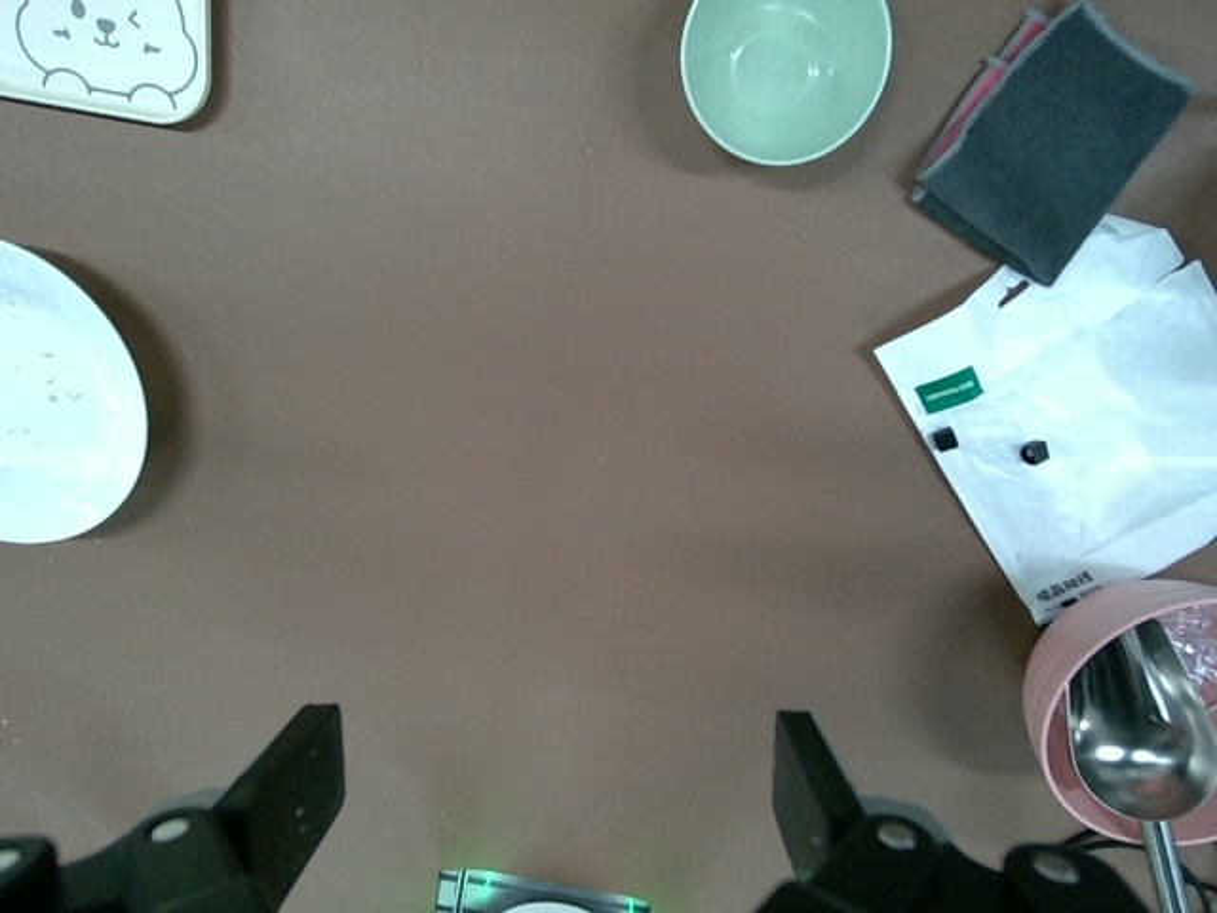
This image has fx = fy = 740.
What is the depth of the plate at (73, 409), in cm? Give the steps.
Physical size ≈ 18.8 cm
Edges: (74, 284), (74, 535)
Size in pixels = 535 - 284 = 251 px
Depth = focal length · physical size / size in pixels = 740 · 18.8 / 251 = 55.4 cm
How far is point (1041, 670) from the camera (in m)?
0.525
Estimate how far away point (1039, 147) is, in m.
0.465
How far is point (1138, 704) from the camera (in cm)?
52.7
